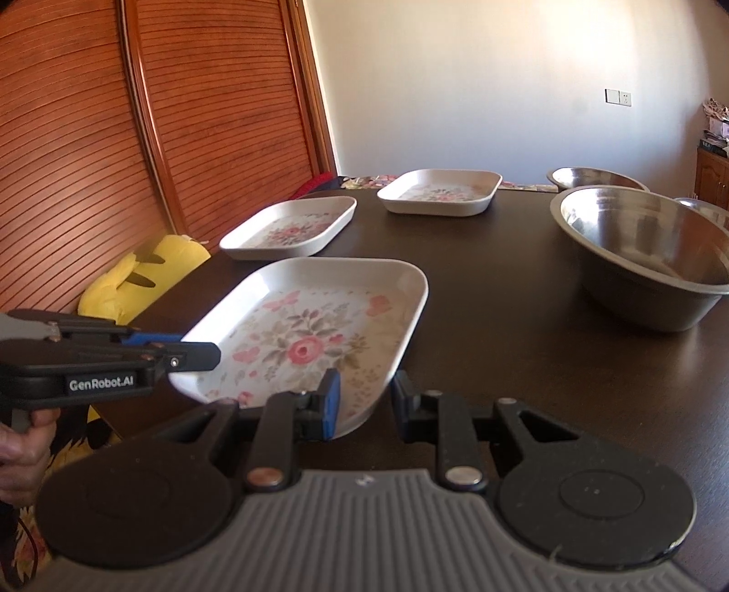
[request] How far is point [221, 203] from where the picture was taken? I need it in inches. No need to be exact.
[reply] 36
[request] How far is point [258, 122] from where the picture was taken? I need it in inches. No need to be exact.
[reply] 39
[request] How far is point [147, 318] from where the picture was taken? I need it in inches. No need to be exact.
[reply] 11
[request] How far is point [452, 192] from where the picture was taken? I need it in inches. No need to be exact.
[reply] 16
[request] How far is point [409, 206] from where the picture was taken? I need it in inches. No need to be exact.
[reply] 14
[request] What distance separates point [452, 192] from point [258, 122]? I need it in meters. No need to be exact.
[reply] 0.87
